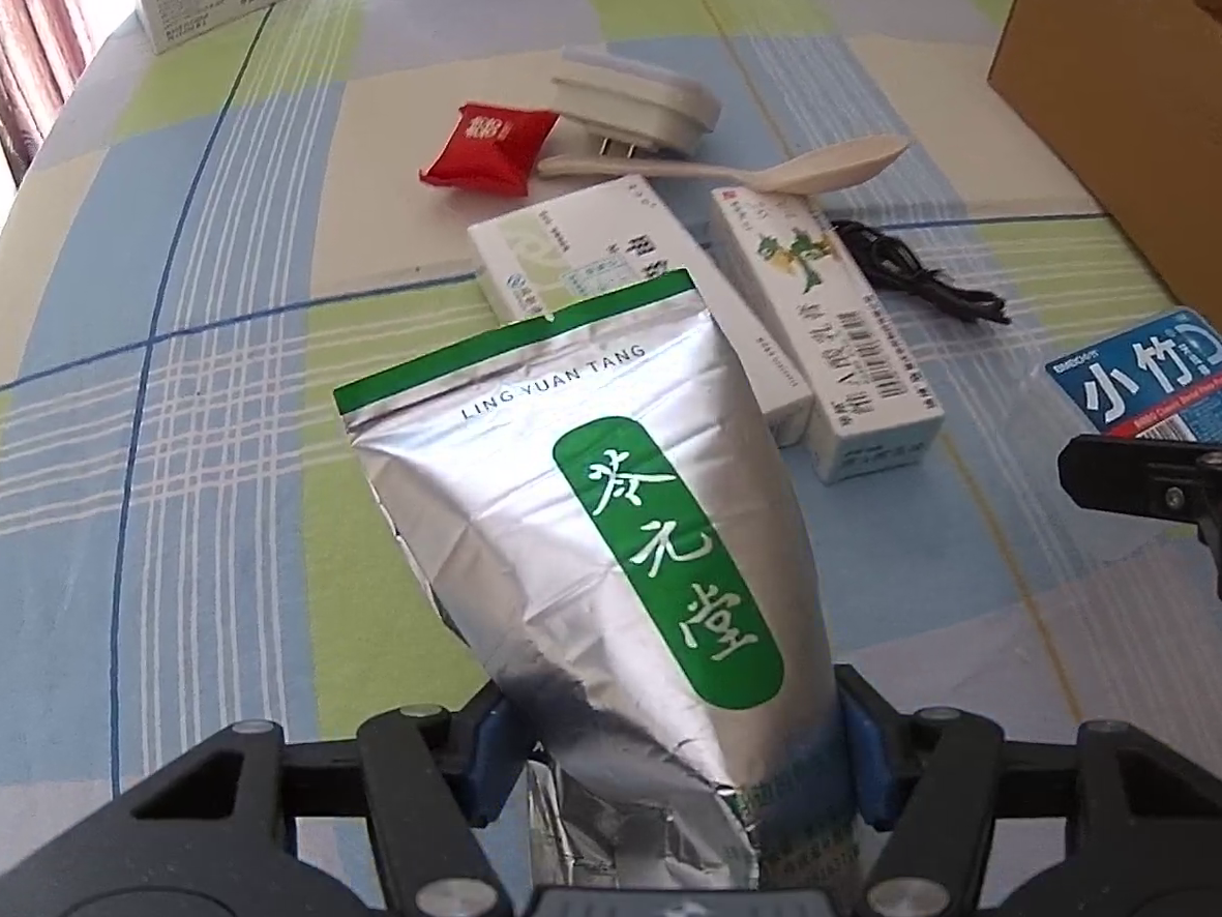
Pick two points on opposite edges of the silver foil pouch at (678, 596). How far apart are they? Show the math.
Real size ≈ 5.9 cm
Endpoints: (487, 673), (810, 545)
Size in pixels = sqrt((810 - 487)^2 + (673 - 545)^2) = 347 px
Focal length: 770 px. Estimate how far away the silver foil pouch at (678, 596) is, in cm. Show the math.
Distance from the camera = focal length * real size / size in pixels = 770 * 5.9 / 347 = 13.1 cm
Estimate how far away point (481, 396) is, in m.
0.142
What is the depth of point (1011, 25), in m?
0.360
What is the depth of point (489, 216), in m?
0.299
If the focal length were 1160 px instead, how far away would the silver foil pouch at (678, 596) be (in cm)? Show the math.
Distance from the camera = focal length * real size / size in pixels = 1160 * 5.9 / 347 = 19.7 cm
